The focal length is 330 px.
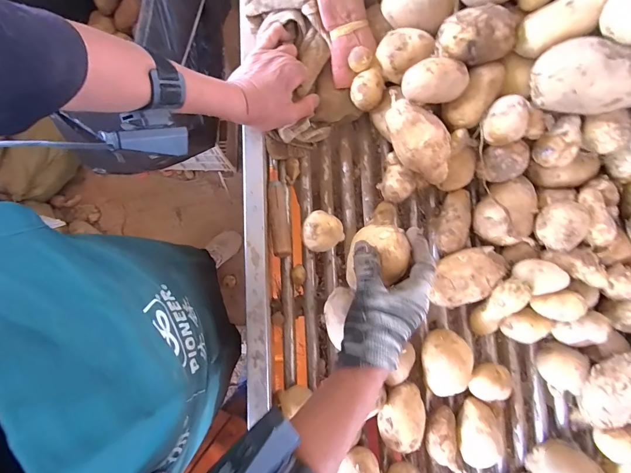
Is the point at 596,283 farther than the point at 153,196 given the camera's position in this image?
No

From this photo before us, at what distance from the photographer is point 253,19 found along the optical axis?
0.437 metres

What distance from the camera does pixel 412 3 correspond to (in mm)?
402

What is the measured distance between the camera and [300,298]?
1.529 feet

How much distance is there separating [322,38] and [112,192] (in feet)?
3.840

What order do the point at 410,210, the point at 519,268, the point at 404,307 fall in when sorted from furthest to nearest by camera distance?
the point at 410,210 > the point at 519,268 > the point at 404,307

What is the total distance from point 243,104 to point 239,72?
63 millimetres

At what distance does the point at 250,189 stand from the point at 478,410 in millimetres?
401

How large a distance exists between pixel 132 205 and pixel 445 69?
1.277 metres

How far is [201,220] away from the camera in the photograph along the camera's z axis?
4.413 feet

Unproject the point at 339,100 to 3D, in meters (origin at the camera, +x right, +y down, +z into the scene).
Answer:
(0.034, -0.188, 0.459)

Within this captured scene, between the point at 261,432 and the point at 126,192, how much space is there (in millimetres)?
1309

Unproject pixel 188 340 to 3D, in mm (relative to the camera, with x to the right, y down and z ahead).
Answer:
(-127, 104, 332)

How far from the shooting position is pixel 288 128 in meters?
0.444

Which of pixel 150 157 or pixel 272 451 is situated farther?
pixel 150 157

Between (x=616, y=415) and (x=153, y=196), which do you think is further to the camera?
(x=153, y=196)

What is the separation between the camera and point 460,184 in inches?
17.51

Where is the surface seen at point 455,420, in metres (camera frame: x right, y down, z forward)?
(0.181, 0.237, 0.428)

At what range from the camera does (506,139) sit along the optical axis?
39.5cm

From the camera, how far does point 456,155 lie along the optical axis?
420 mm

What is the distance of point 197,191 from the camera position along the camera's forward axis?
135.1 centimetres

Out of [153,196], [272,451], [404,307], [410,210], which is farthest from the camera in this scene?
[153,196]

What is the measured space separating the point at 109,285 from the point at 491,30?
447mm
